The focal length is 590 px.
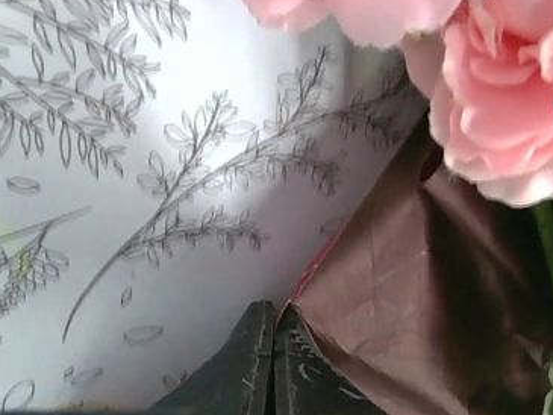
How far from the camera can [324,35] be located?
0.430 ft

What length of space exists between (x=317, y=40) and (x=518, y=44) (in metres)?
0.044

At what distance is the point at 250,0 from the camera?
10.8 centimetres

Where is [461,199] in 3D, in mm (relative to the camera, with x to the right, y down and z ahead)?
(47, -2, 149)

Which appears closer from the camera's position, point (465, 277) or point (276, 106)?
point (276, 106)

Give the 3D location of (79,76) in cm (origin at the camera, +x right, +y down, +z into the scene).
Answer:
(-3.8, -2.5, 11.4)

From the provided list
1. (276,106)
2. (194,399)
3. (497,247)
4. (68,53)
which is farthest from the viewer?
(497,247)

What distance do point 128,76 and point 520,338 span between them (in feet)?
0.410

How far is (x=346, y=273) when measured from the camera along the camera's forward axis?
0.149m

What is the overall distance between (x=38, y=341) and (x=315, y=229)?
69mm

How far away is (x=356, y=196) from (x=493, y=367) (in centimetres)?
6.6

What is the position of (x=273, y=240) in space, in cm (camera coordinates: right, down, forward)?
(-0.1, 0.8, 14.3)

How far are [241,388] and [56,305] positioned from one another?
0.057 meters

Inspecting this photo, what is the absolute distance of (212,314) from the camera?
14.3cm

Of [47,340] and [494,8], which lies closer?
[494,8]

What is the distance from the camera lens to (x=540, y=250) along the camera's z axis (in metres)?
0.156

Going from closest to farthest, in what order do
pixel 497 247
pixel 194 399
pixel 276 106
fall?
1. pixel 194 399
2. pixel 276 106
3. pixel 497 247

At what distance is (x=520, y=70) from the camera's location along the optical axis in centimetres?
10.2

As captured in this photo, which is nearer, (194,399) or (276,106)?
(194,399)

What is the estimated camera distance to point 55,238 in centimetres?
12.2

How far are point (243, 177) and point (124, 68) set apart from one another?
3.5cm

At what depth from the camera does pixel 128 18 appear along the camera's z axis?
115 millimetres

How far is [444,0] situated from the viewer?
0.093 metres
